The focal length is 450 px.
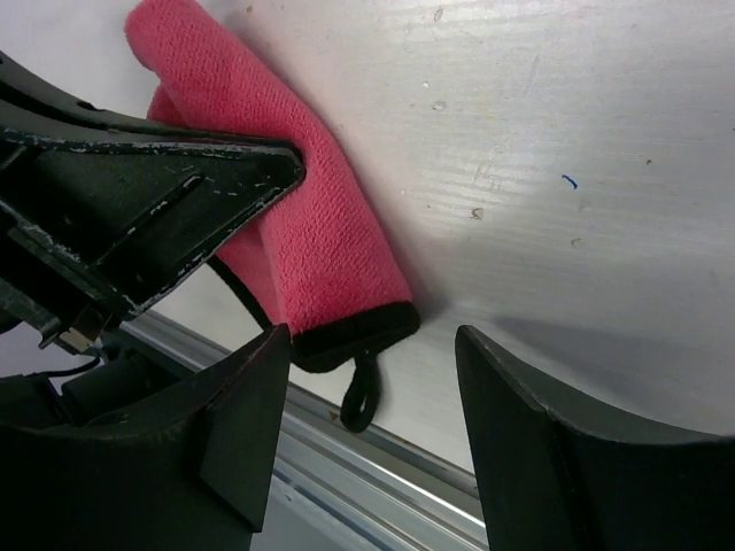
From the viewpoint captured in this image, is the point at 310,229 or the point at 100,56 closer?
the point at 310,229

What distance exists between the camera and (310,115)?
0.168m

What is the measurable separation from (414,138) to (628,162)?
6.6cm

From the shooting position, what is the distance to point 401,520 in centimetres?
23.7

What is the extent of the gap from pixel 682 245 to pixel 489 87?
66 mm

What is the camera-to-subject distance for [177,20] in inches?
6.03

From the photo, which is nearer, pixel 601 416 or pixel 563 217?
pixel 601 416

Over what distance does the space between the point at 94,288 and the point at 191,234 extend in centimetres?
3.8

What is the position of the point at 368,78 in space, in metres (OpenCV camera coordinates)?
(-0.003, -0.070, 0.154)

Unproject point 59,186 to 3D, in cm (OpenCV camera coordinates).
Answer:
(-10.6, -3.2, 14.9)

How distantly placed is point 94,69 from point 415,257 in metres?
0.259

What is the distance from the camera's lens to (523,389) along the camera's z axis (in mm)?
94

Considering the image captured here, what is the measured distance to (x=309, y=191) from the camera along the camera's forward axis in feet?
0.541

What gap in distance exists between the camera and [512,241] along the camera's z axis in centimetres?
14.1

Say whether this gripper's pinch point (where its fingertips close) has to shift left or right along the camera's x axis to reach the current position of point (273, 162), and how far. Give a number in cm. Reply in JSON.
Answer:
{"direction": "left", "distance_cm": 3.5}

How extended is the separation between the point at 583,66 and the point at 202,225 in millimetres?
132

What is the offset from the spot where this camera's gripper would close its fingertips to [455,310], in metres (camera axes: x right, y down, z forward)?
(0.030, -0.008, 0.017)

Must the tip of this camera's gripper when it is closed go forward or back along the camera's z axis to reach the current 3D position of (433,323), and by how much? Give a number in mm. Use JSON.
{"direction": "forward", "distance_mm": 26}

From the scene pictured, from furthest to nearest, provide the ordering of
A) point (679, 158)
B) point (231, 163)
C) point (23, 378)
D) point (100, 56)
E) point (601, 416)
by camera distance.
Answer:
point (23, 378) > point (100, 56) > point (231, 163) > point (679, 158) > point (601, 416)

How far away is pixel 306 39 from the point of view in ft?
0.540

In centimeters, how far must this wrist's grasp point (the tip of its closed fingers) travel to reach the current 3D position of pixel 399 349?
4.7

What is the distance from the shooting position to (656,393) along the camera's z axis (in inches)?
5.10

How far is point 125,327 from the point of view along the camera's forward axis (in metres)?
0.412

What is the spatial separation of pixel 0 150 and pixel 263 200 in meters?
0.080

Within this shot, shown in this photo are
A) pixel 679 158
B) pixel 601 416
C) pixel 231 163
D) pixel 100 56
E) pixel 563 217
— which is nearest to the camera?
pixel 601 416

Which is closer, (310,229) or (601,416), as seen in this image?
(601,416)

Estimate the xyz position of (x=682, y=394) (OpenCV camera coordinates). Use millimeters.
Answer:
(86, 31, 125)
